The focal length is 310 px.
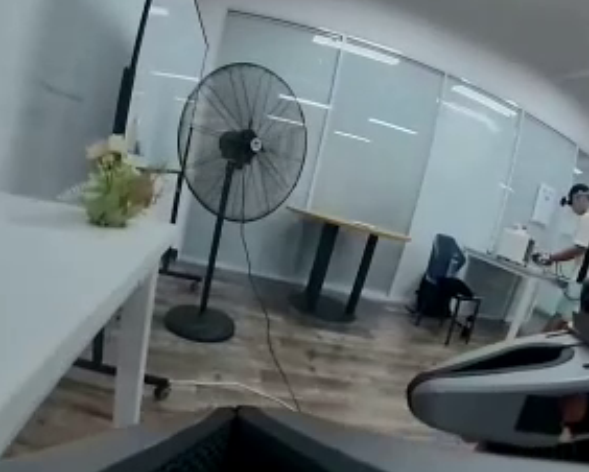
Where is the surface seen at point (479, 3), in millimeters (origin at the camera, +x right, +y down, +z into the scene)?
(2194, -2667, 3020)

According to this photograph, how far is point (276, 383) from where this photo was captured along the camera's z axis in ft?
4.616

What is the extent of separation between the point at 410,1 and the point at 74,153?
138.02 inches

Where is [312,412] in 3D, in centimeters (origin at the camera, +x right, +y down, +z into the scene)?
(9.4, 76.7, 126.5)

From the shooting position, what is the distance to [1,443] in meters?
0.092

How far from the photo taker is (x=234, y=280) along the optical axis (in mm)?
2708

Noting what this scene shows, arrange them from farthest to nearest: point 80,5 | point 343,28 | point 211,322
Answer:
point 343,28 > point 211,322 > point 80,5

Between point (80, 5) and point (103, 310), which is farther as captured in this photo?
point (80, 5)

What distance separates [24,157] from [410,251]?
10.896 ft

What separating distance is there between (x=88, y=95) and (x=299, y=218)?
2.177 meters

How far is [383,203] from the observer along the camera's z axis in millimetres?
3172

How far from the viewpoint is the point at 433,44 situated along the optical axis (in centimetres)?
300.5

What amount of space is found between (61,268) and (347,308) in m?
2.578

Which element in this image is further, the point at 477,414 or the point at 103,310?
the point at 103,310

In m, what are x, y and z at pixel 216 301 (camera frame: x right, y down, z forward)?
(-0.553, 0.470, 2.159)

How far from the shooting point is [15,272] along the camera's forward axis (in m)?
0.221

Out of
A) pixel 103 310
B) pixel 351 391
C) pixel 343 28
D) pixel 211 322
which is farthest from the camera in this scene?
pixel 343 28

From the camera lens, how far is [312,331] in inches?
83.39

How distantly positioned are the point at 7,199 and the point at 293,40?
293.6 centimetres

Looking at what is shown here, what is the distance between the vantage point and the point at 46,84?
79.3 centimetres

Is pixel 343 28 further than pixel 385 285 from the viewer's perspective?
No

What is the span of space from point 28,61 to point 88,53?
1.285 ft

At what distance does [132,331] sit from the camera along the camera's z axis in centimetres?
52.8
